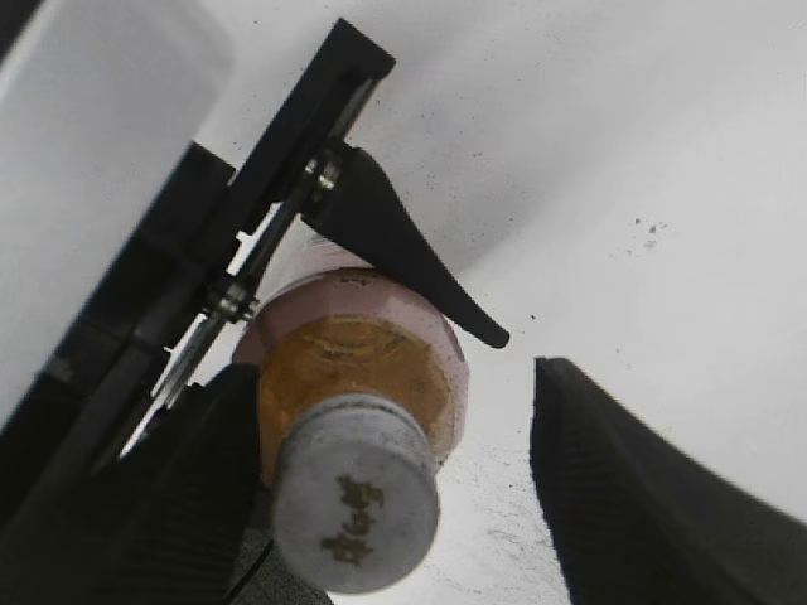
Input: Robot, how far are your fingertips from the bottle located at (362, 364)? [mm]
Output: 15 millimetres
